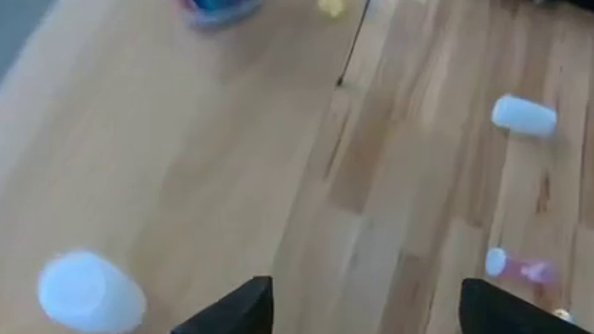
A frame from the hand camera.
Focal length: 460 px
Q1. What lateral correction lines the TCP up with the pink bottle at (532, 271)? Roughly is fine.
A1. 19 cm to the right

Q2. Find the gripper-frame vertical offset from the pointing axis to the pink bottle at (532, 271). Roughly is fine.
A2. 14 cm down

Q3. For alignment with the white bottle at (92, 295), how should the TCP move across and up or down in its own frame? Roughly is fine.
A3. 11 cm to the left, 4 cm down

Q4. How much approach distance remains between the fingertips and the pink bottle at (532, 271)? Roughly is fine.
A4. Approx. 31 cm

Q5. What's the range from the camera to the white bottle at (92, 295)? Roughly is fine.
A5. Approx. 19 cm

